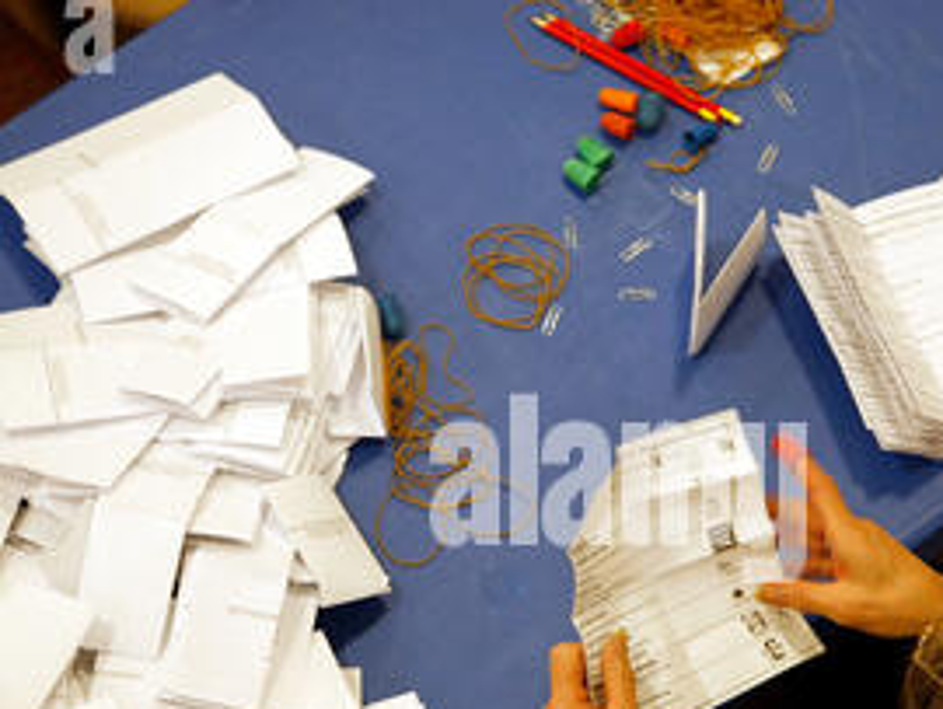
Longest visible extent of the red pencil at x=633, y=68? No need to be exact. Answer in a sentence.
The longest visible dimension of the red pencil at x=633, y=68 is 186mm.

